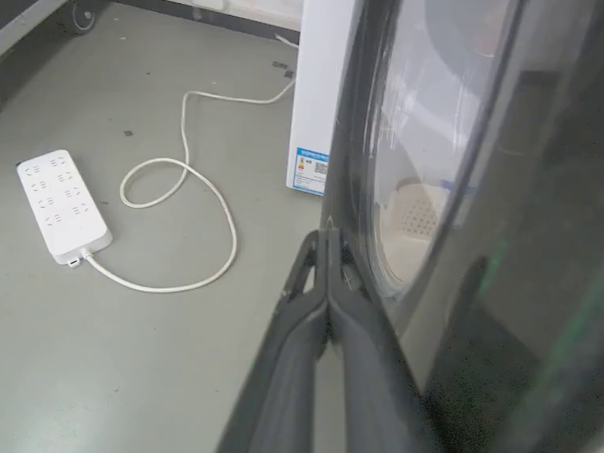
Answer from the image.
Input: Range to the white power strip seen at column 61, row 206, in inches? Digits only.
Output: 28
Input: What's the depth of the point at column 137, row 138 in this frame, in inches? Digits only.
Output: 34
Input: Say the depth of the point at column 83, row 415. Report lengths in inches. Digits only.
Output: 22
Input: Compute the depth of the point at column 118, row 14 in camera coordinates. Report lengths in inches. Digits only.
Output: 45
